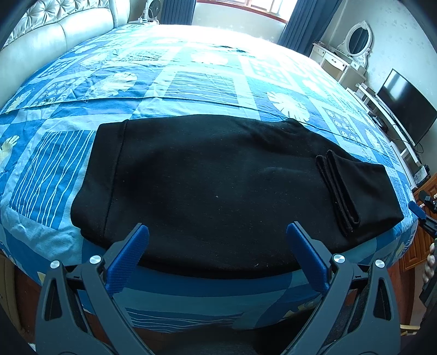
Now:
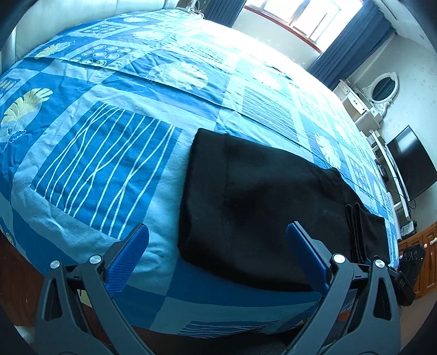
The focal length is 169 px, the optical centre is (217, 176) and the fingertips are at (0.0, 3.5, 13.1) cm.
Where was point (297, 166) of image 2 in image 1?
[215, 125]
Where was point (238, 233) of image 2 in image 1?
[129, 208]
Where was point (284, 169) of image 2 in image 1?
[190, 132]
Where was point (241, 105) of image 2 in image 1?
[165, 89]
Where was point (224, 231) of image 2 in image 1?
[111, 207]
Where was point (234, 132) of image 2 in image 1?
[148, 116]
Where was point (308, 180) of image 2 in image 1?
[232, 136]
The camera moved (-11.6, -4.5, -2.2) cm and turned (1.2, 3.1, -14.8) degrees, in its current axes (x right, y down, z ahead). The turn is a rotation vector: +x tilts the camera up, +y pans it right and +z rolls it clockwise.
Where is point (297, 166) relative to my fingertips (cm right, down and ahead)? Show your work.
Match in image 1: (215, 125)
Lens distortion: too large to triangulate
Depth ≈ 22.7 cm
Right of the camera ≈ 11.7 cm
Down from the camera ≈ -1.5 cm
Offset = (right, down, depth) - fingertips = (11.7, -1.5, 22.7) - (0.0, 3.5, 13.1) = (11.7, -5.0, 9.6) cm
Would closing now pinch that exact spot? no
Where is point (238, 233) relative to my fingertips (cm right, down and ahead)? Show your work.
Match in image 1: (129, 208)
Lens distortion: too large to triangulate
Depth ≈ 14.9 cm
Right of the camera ≈ 1.9 cm
Down from the camera ≈ 5.2 cm
Offset = (right, down, depth) - fingertips = (1.9, 5.2, 14.9) - (0.0, 3.5, 13.1) = (1.9, 1.7, 1.8) cm
Would closing now pinch that exact spot? no
